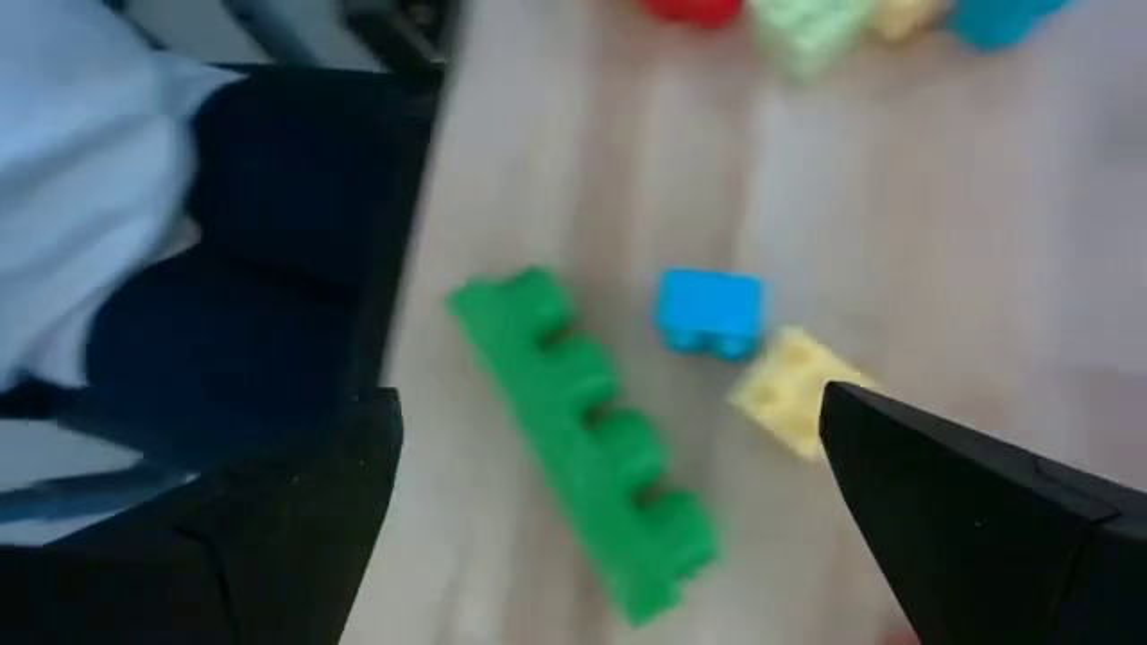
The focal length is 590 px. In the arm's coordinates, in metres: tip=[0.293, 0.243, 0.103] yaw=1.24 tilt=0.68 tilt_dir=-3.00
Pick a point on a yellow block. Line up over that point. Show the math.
Yellow block: at (796, 389)
Going straight down, the gripper lands at: (705, 438)
Offset right in the image ≈ 0.032 m
Offset up in the image ≈ 0.014 m
Image right, in the arm's axes = (cos(yaw), sin(yaw)) = (cos(1.24), sin(1.24)) = (0.325, 0.946)
Image up, in the arm's axes = (-sin(yaw), cos(yaw)) = (-0.946, 0.325)
Move = offset right × image right + offset up × image up = 0.032 × (0.325, 0.946) + 0.014 × (-0.946, 0.325) = (-0.003, 0.035) m
Target = tip + move = (0.293, 0.243) + (-0.003, 0.035) = (0.290, 0.278) m
Length of the move = √((-0.003)² + 0.035²) = 0.035 m
Lined up before moving (within 0.02 m)? 0.035 ≥ 0.02, so no
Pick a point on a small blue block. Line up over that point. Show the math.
Small blue block: at (707, 309)
Going straight down, the gripper lands at: (705, 438)
Offset right in the image ≈ 0.007 m
Offset up in the image ≈ 0.039 m
Image right, in the arm's axes = (cos(yaw), sin(yaw)) = (cos(1.24), sin(1.24)) = (0.325, 0.946)
Image up, in the arm's axes = (-sin(yaw), cos(yaw)) = (-0.946, 0.325)
Move = offset right × image right + offset up × image up = 0.007 × (0.325, 0.946) + 0.039 × (-0.946, 0.325) = (-0.035, 0.019) m
Target = tip + move = (0.293, 0.243) + (-0.035, 0.019) = (0.258, 0.262) m
Length of the move = √((-0.035)² + 0.019²) = 0.040 m
Lined up before moving (within 0.02 m)? 0.040 ≥ 0.02, so no
